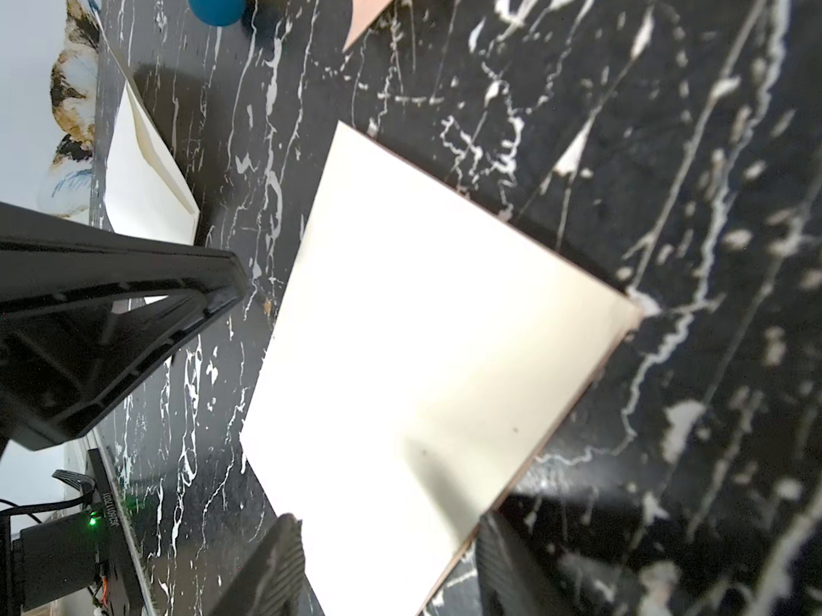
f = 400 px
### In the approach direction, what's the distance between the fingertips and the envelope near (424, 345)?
Around 0.032 meters to go.

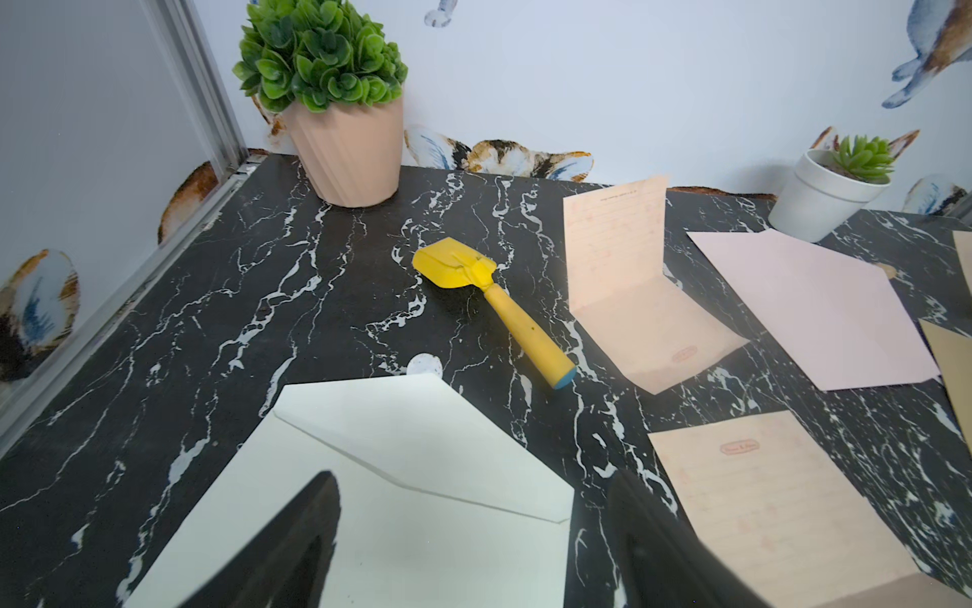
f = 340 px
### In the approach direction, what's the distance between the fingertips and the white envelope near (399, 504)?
Around 0.074 meters to go.

